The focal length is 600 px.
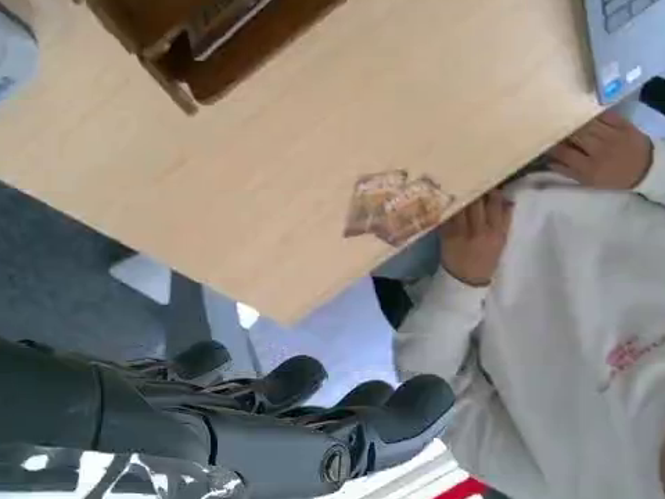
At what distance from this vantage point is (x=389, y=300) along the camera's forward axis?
1.066m

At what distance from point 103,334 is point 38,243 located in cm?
50.4

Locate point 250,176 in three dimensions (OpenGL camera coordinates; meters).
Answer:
(-0.070, 0.061, -0.499)

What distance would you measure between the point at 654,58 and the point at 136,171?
494 millimetres

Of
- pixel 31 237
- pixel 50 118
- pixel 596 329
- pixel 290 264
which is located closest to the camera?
pixel 50 118

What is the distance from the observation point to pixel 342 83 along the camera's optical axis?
1.510ft

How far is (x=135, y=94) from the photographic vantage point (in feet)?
1.286

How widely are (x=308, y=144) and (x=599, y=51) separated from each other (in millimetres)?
274

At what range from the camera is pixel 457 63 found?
0.495m

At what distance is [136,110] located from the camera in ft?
1.317

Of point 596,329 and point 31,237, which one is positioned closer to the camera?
point 596,329

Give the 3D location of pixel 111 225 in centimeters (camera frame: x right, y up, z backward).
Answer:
(-17.9, 2.0, -47.4)

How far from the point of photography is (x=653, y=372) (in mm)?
884

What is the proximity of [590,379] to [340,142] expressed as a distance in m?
0.615

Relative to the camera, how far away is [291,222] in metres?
0.573

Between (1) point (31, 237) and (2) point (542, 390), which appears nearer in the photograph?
(2) point (542, 390)

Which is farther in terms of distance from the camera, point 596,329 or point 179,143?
point 596,329

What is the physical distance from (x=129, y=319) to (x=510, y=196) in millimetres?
1351

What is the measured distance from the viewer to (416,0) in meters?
0.427

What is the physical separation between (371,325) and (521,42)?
224.9cm

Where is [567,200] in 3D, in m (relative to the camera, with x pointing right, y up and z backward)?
(0.358, 0.076, -0.943)

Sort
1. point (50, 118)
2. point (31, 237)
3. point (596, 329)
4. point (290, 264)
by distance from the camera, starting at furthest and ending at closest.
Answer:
point (31, 237) > point (596, 329) > point (290, 264) > point (50, 118)

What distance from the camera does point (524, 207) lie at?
95.1 cm
